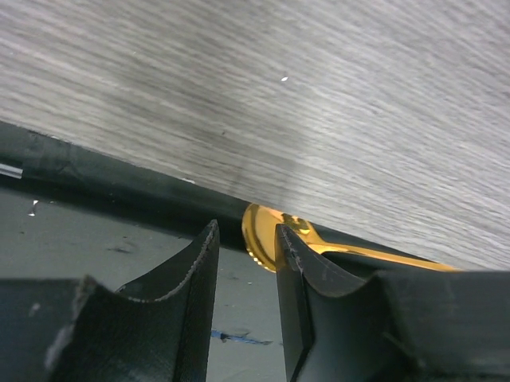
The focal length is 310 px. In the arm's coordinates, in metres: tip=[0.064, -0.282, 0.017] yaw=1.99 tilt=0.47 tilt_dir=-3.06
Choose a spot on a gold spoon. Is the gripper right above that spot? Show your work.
Gold spoon: pixel (260, 219)
Going straight down, the gripper lands at: (246, 225)
Error right in the picture ≈ 0.008 m
Error up in the picture ≈ 0.002 m
Picture right, in the arm's axes = (cos(yaw), sin(yaw)) = (cos(1.99), sin(1.99)) = (-0.407, 0.913)
Picture up, in the arm's axes = (-sin(yaw), cos(yaw)) = (-0.913, -0.407)
Move = error right · picture right + error up · picture up = 0.008 · (-0.407, 0.913) + 0.002 · (-0.913, -0.407) = (-0.005, 0.006) m
Target = tip + move = (0.064, -0.282) + (-0.005, 0.006) = (0.059, -0.276) m
Length of the move = √((-0.005)² + 0.006²) = 0.008 m
Lined up (within 0.02 m)? 0.008 < 0.02, so yes
